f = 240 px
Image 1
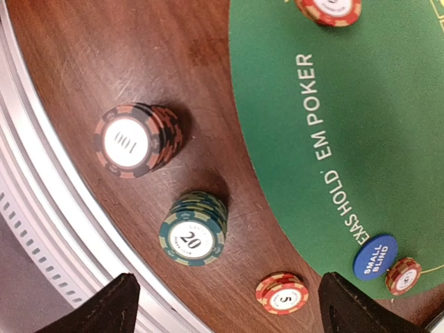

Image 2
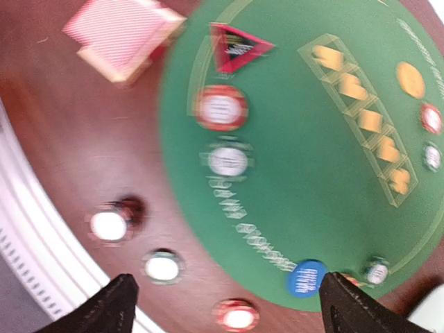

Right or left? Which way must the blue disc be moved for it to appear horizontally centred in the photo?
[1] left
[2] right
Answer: [1]
